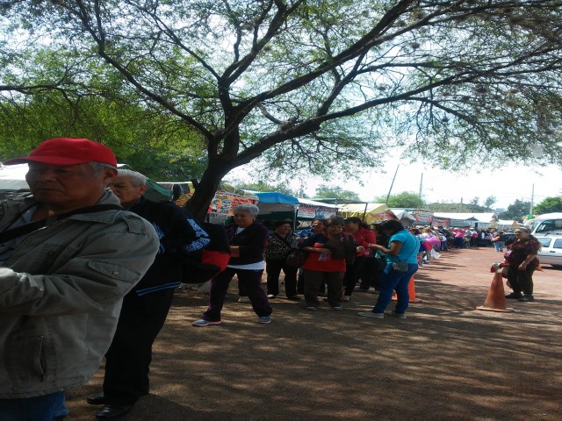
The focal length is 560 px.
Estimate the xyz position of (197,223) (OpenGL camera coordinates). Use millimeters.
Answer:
(-609, -93, -4051)

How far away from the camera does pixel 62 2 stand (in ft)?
28.7

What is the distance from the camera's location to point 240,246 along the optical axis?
24.1 feet

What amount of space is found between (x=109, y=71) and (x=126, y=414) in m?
7.61

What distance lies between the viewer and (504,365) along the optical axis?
19.2ft

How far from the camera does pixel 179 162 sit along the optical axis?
2867 centimetres

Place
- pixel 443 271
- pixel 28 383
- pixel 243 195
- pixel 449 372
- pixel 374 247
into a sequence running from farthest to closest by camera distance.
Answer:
pixel 443 271 → pixel 243 195 → pixel 374 247 → pixel 449 372 → pixel 28 383

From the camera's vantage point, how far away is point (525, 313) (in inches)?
391

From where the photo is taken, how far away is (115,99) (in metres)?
10.5

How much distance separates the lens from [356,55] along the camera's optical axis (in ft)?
33.2

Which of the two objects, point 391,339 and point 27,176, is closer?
point 27,176

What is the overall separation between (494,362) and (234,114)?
21.0ft

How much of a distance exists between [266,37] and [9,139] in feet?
20.2

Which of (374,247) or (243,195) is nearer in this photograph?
(374,247)

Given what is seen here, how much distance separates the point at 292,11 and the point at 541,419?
802 centimetres

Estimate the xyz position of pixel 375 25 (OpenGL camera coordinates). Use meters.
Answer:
(1.63, 3.19, -9.63)

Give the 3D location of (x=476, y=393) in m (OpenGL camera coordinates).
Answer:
(1.68, -1.57, -4.79)

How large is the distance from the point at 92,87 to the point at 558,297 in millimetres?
10867

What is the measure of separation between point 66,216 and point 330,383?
3.47 m

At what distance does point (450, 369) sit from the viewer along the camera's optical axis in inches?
219

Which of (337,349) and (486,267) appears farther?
(486,267)

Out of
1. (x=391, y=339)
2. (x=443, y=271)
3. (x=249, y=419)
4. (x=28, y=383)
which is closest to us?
(x=28, y=383)

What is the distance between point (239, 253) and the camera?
23.7 ft
